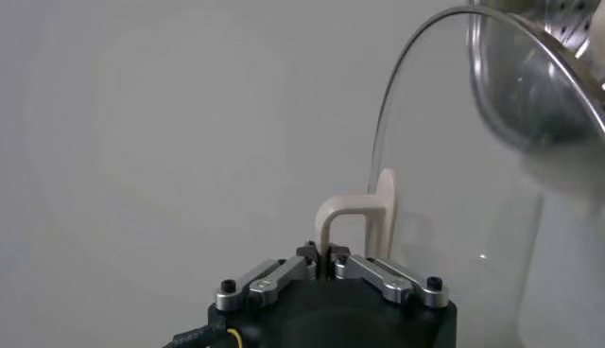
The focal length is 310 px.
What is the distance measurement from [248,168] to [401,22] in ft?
1.205

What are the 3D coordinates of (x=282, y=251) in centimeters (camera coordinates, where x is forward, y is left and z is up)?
(64.9, 4.9, -15.4)

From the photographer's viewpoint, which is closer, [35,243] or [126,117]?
[126,117]

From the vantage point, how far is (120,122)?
0.623 m

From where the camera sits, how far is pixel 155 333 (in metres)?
0.764

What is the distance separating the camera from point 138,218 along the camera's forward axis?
2.232 feet

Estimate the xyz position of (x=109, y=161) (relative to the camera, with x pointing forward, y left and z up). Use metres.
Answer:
(0.653, 0.416, 0.033)

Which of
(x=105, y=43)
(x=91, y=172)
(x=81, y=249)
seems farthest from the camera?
(x=81, y=249)

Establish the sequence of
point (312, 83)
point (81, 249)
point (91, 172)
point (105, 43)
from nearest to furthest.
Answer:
point (312, 83)
point (105, 43)
point (91, 172)
point (81, 249)

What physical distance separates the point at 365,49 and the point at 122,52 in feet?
1.475

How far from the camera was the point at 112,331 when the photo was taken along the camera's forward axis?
2.567 ft

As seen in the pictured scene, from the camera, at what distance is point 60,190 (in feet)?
2.270

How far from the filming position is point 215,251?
67.5cm

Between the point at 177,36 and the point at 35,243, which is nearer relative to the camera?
the point at 177,36

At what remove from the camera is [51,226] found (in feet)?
2.367

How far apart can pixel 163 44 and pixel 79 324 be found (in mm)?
742

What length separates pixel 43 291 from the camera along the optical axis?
0.788 metres

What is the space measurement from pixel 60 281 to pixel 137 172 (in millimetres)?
389

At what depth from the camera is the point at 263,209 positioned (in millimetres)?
626

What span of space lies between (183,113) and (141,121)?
0.096 metres

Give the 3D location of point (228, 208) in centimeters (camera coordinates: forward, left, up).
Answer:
(63.9, 15.9, -6.5)

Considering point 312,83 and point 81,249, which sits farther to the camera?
point 81,249

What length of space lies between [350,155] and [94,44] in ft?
1.731
